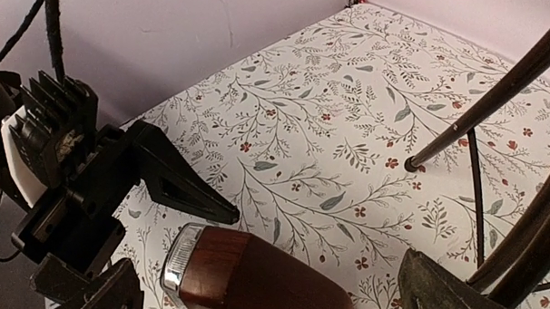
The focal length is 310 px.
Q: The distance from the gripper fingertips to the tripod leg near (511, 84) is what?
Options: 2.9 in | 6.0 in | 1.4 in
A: 6.0 in
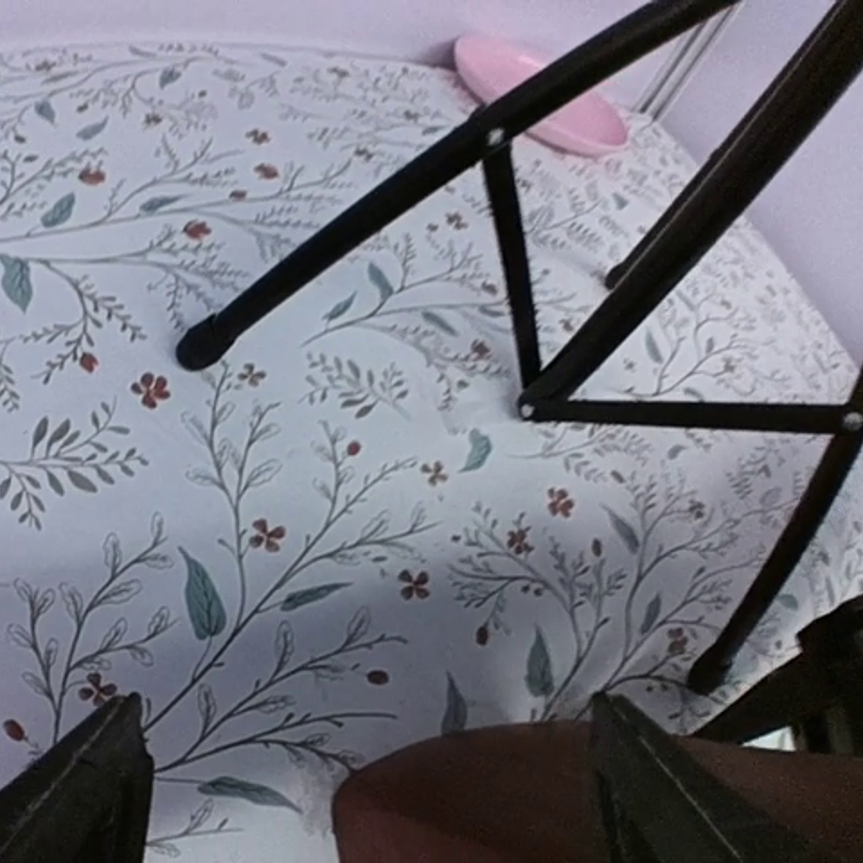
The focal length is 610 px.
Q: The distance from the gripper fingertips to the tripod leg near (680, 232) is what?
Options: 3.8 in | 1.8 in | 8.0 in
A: 8.0 in
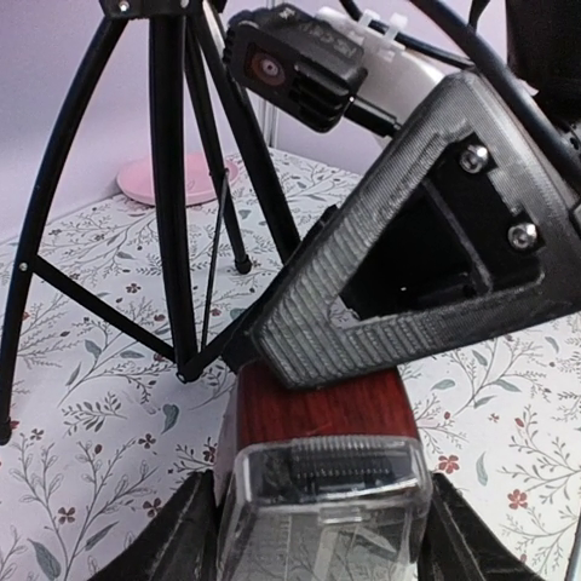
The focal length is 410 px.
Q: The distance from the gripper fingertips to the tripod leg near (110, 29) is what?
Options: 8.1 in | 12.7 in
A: 8.1 in
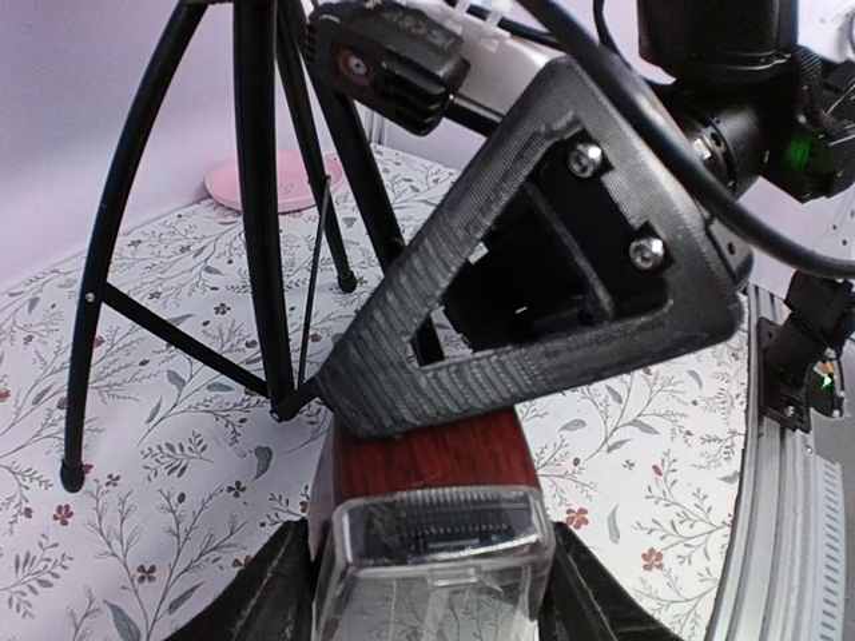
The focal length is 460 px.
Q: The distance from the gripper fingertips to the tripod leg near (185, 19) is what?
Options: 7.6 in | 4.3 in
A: 7.6 in
